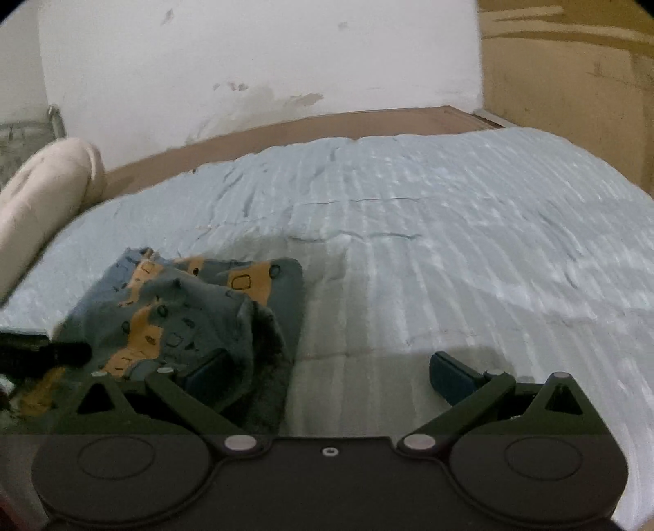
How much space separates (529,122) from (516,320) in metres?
0.993

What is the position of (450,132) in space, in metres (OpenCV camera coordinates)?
(0.335, -0.413, 0.743)

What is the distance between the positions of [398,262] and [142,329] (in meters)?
0.202

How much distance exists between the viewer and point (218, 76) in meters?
1.078

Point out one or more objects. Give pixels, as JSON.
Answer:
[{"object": "rolled cream bolster", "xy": [44, 204]}]

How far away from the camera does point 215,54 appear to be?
100.6cm

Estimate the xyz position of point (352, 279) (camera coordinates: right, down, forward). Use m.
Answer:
(0.016, 0.000, 0.232)

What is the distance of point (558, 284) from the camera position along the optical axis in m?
0.188

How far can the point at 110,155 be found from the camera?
1278mm

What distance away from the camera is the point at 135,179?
94.9 centimetres

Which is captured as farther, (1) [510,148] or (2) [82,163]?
(2) [82,163]

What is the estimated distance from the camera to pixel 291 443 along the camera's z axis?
2.17 inches

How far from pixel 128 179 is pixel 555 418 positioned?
137.0 cm

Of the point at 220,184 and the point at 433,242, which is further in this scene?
the point at 220,184

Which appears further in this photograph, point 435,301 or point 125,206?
point 125,206

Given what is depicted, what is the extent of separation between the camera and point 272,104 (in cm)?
117.7

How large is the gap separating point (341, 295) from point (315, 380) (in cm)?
7.4

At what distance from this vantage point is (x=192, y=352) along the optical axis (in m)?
0.169
